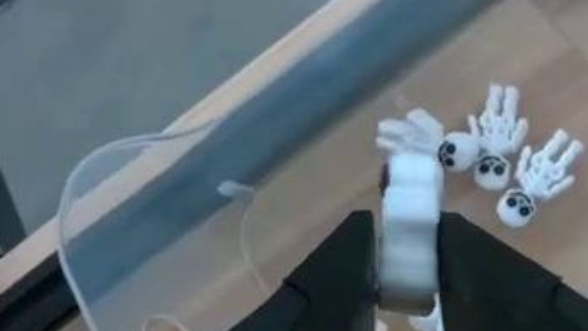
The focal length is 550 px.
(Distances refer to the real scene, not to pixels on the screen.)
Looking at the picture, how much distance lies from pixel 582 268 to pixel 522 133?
0.156 ft

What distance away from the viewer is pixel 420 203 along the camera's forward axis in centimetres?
10.3

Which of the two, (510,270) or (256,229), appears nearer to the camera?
(510,270)

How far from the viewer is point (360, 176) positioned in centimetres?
20.1

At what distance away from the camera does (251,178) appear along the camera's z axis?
213mm

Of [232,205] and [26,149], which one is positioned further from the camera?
[26,149]

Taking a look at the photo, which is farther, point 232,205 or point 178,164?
point 232,205

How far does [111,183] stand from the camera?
0.176 m

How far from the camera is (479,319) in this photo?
76mm

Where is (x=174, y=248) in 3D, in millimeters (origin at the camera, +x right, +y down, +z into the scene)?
(-47, 33, 229)

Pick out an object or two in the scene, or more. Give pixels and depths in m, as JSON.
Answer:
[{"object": "small white trinket", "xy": [406, 219], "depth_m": 0.100}]

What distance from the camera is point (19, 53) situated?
4.896 ft

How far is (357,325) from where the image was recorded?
6.6cm

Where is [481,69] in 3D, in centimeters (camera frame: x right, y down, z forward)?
(6.8, -3.5, 19.3)

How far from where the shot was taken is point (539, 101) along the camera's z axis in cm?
18.5

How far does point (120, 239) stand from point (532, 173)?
14.8cm

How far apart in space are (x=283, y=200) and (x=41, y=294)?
10.5 cm

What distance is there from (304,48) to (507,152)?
8.0 centimetres
